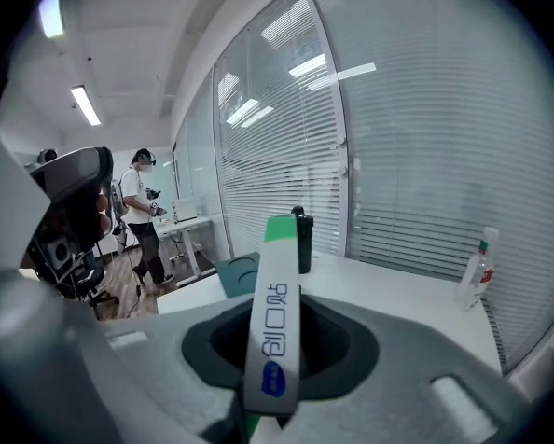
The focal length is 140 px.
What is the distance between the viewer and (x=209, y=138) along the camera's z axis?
1.255 meters

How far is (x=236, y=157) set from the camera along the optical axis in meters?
0.972

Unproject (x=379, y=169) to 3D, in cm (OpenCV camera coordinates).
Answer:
(33.3, -17.4, 38.4)

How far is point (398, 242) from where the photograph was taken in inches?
14.94

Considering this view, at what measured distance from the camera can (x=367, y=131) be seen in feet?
1.233

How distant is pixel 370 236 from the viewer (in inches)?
17.61

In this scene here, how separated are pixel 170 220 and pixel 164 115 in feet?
11.528

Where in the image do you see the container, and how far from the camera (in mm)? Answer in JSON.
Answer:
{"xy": [239, 269], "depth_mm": 388}

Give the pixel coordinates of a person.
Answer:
[145, 214]

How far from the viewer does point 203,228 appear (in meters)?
2.098

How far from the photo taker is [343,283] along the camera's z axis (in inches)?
14.73

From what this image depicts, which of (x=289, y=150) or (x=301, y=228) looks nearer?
(x=301, y=228)

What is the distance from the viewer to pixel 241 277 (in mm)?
347

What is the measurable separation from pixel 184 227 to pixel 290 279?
175.3 cm

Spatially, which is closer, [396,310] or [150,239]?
[396,310]

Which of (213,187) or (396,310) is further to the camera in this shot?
(213,187)

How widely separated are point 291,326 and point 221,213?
1461 millimetres

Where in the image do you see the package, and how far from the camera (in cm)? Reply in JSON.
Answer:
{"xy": [274, 316], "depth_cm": 7.3}

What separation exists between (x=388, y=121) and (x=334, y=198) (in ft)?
1.083

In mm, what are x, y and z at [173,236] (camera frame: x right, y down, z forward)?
(-2458, 332, 2856)
